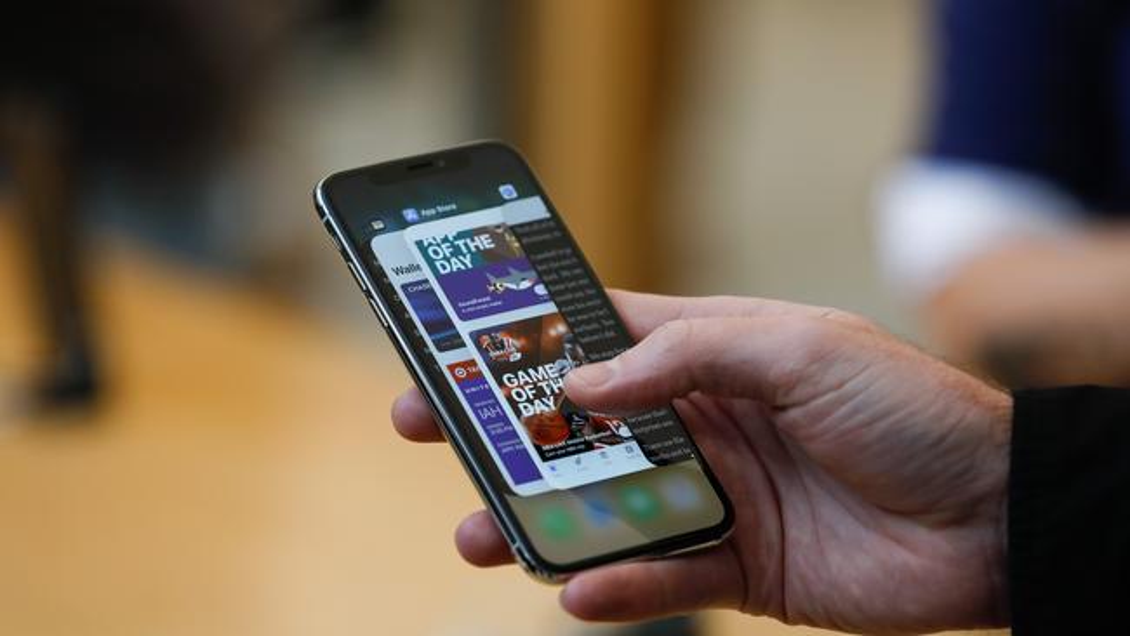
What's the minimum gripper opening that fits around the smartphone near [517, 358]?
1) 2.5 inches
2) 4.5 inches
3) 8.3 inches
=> 1
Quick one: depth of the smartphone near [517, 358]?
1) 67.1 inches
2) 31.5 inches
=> 2
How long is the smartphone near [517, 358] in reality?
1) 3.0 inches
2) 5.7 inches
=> 2
